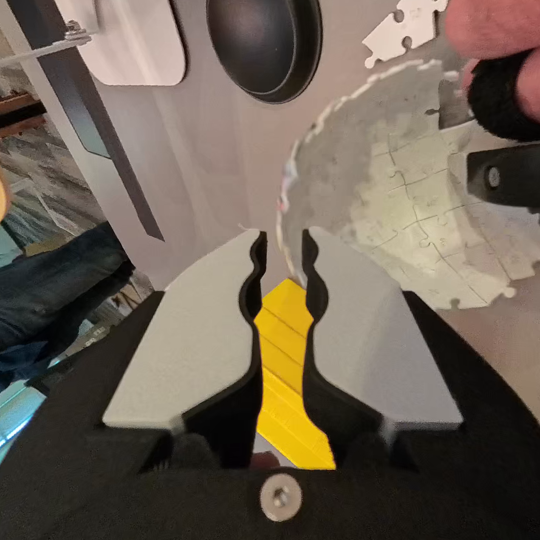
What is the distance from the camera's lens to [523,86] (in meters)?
0.088

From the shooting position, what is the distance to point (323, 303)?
9.1cm

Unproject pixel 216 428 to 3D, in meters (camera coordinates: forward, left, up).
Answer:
(0.070, 0.010, -0.031)

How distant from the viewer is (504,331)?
24.2cm

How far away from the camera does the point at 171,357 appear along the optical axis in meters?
0.077

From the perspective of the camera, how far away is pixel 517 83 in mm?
90

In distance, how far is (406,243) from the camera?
0.199 meters

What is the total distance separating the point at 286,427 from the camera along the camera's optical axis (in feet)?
1.512

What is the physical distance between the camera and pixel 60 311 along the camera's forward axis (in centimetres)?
121.1

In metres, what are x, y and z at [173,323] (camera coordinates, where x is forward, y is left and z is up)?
(0.085, 0.023, -0.013)

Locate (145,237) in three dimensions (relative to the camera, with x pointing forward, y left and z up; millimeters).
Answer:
(585, 209, 55)

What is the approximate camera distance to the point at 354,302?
89 mm
